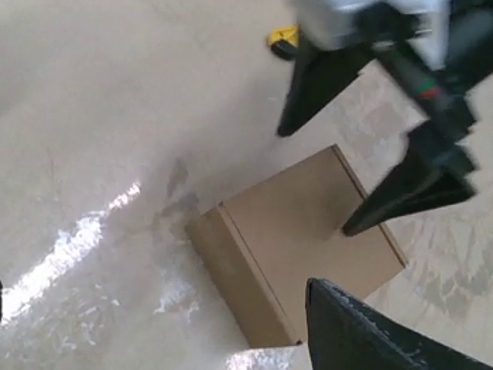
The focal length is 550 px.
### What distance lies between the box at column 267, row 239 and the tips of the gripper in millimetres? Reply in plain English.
The straight-line distance between the gripper tips and the box at column 267, row 239 is 218 millimeters.

